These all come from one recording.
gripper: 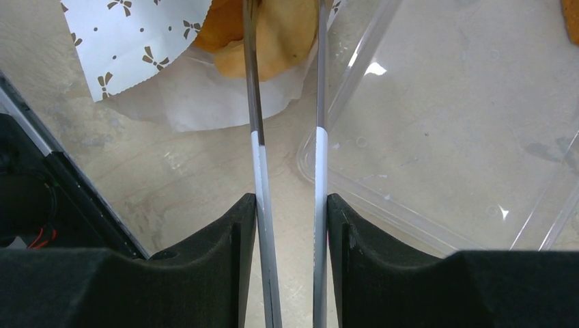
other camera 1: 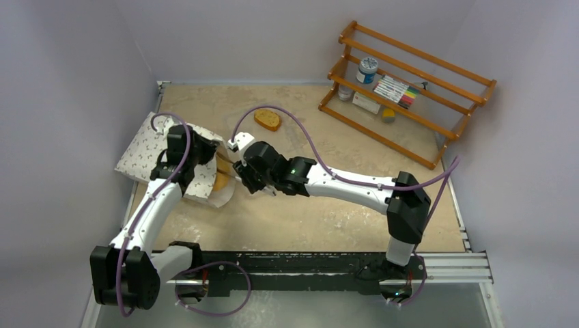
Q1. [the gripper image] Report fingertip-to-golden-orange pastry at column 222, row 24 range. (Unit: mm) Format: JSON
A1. {"answer_mm": 182}

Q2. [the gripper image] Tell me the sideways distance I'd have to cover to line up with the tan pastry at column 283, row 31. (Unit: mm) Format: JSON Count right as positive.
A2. {"right_mm": -8}

